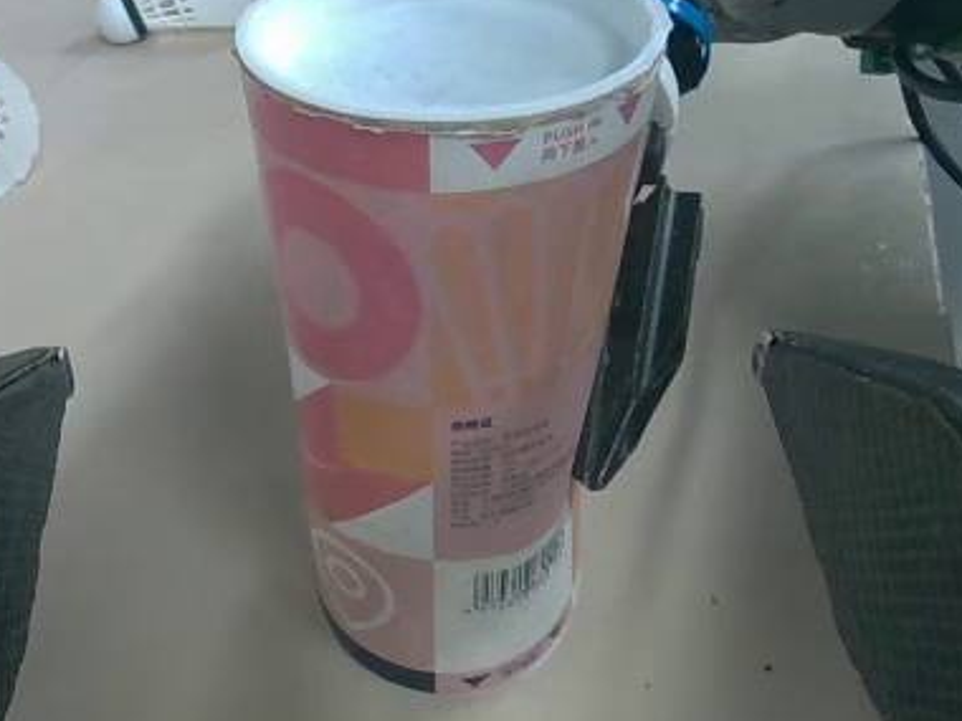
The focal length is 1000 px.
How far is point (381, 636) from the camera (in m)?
0.213
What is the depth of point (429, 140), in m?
0.135
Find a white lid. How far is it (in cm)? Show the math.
Location: (477, 31)
Edge pixels: (236, 34), (667, 34)
Size in the image = 667 - 236 = 431 px
Physical size ≈ 6.4 cm
Distance from the camera = focal length × physical size / size in the image = 1000 × 6.4 / 431 = 14.8 cm
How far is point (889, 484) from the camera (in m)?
0.079
